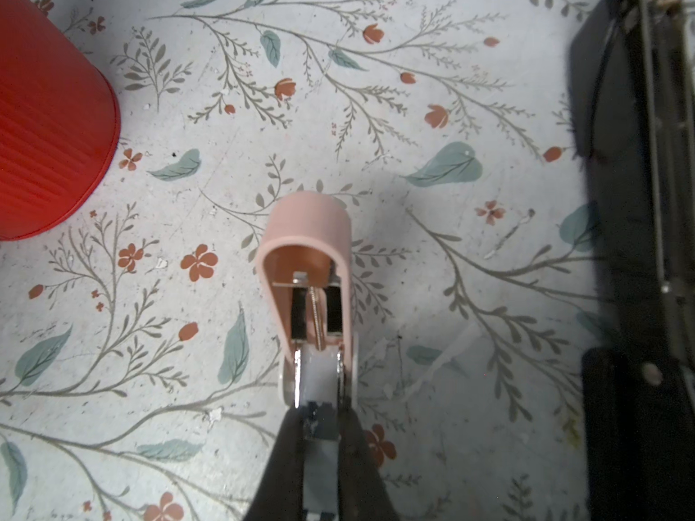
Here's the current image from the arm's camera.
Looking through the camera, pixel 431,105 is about 15 centimetres away.
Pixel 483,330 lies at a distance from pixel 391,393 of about 4 centimetres.
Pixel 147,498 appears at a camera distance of 12 centimetres.
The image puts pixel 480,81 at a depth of 15 centimetres.
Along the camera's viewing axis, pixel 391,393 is 12 centimetres out.
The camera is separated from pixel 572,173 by 14 centimetres.
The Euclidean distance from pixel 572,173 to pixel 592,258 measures 4 centimetres.
